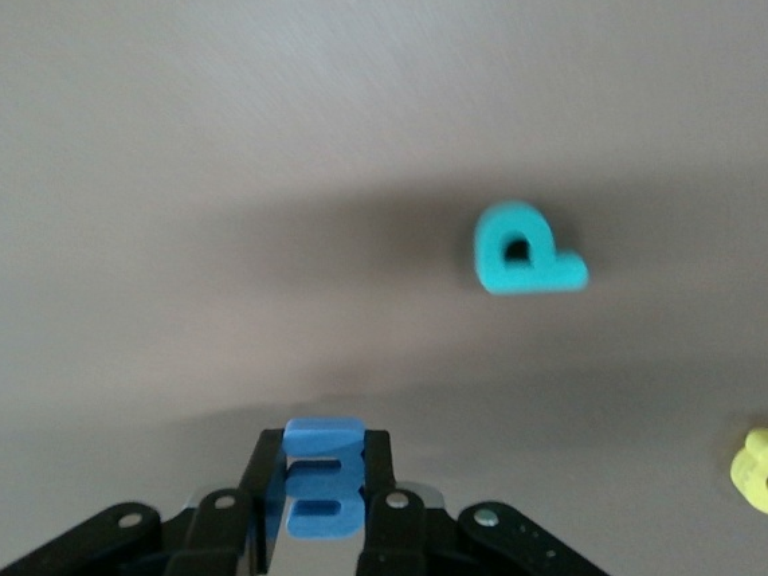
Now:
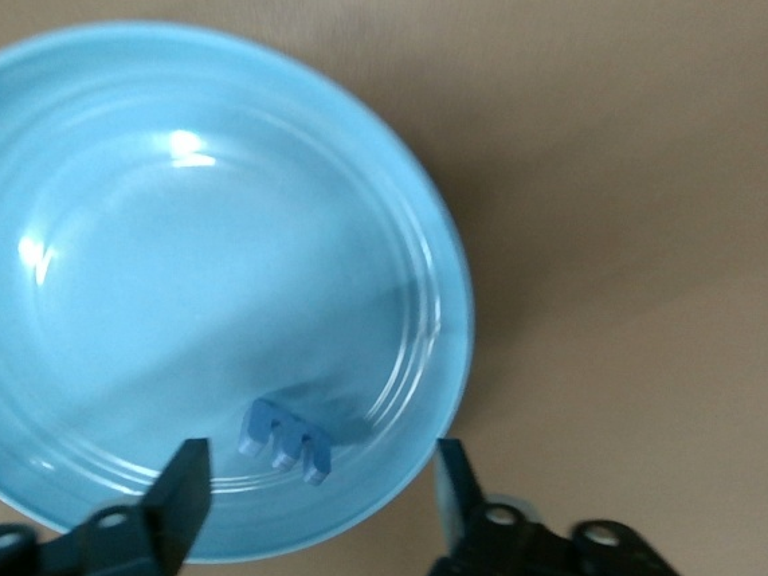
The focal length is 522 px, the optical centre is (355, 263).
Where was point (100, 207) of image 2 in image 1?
out of view
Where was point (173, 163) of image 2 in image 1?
out of view
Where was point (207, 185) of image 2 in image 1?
out of view
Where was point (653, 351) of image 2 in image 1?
out of view
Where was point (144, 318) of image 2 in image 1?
out of view
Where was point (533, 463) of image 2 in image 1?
out of view
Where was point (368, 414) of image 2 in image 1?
out of view
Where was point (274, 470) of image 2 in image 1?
out of view
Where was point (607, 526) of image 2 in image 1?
on the gripper
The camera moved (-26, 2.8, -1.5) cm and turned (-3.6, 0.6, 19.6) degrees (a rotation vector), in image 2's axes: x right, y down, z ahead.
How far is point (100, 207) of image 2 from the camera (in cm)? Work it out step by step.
Match in image 1: out of view, so can't triangulate
Depth ≈ 17.8 cm
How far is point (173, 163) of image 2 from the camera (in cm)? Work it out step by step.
Match in image 1: out of view, so can't triangulate
Depth ≈ 17.2 cm
